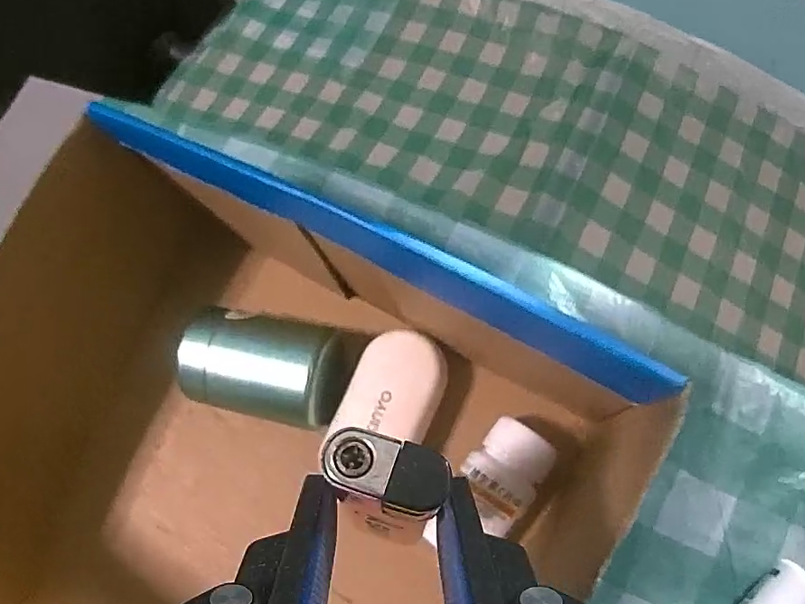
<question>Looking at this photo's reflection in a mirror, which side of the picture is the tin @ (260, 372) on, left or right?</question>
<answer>Right</answer>
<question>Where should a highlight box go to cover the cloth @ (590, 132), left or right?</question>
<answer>Right</answer>
